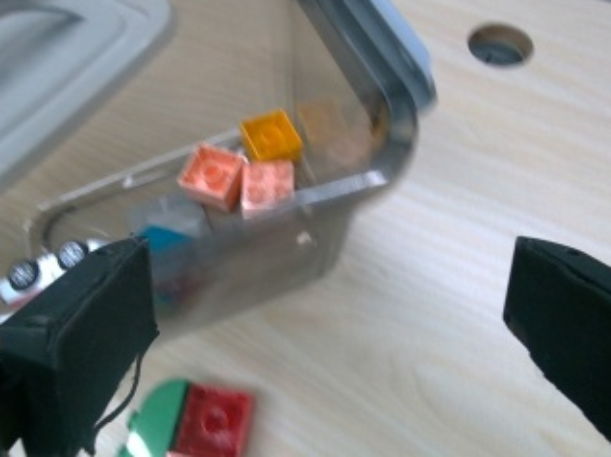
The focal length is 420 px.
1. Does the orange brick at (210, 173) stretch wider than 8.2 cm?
No.
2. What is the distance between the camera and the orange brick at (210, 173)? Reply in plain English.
Around 26.5 cm.
